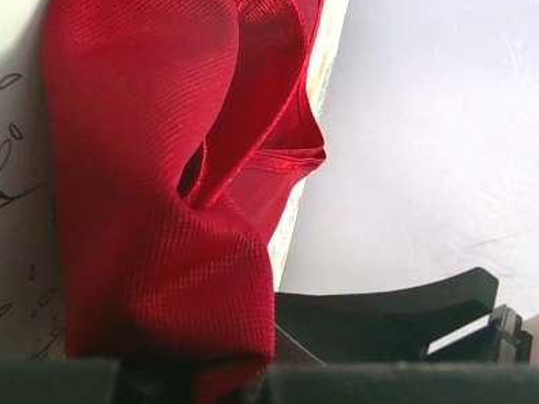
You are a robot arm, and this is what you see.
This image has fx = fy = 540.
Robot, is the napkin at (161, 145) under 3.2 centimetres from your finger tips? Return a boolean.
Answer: false
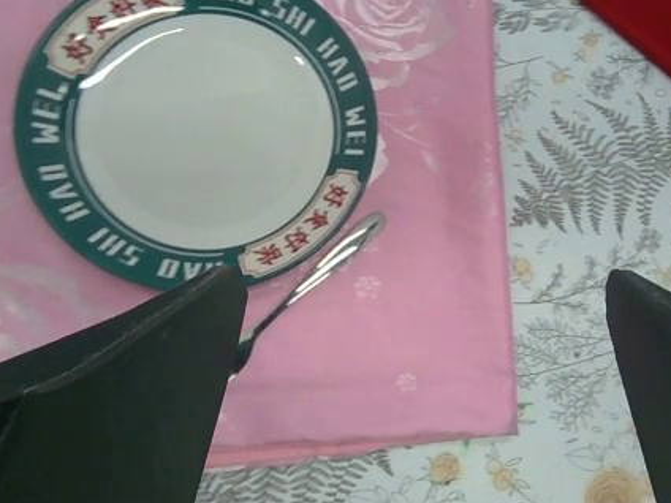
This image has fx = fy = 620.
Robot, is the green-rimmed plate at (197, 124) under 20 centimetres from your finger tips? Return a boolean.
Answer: false
